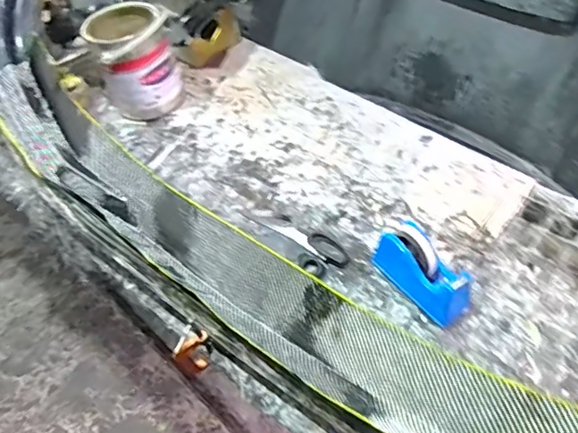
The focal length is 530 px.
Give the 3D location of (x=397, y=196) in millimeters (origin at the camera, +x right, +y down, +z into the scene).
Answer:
(204, -37, 985)

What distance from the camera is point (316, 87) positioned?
4.047ft

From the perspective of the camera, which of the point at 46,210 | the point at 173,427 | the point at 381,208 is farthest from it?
the point at 173,427

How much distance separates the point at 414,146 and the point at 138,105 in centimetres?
62.3

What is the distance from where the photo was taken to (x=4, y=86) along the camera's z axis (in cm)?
105.9

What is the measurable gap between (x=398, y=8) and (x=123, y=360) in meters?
1.472

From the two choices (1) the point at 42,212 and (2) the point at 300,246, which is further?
(1) the point at 42,212

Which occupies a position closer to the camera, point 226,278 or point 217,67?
point 226,278

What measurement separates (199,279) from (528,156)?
124.6 cm

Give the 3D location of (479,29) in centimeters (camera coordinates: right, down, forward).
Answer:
(63.7, -62.5, 171.4)

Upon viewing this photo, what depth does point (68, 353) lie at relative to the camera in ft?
5.735

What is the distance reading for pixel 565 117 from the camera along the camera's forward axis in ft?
5.020

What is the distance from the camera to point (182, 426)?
154.8 centimetres

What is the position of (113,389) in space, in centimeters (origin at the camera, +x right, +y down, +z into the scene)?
(-53.6, 52.9, 166.4)

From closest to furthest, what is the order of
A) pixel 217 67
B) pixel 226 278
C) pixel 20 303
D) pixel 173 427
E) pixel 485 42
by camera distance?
pixel 226 278 → pixel 217 67 → pixel 173 427 → pixel 485 42 → pixel 20 303

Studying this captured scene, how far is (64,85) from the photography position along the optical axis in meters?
1.126

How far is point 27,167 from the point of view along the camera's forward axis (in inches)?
41.01

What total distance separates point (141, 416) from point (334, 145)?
1.028m

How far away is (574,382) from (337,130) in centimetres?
65.1

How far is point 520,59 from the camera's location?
64.94 inches

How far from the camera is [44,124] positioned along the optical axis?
1.079 m

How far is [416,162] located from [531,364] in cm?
43.2

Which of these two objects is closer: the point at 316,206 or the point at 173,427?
the point at 316,206
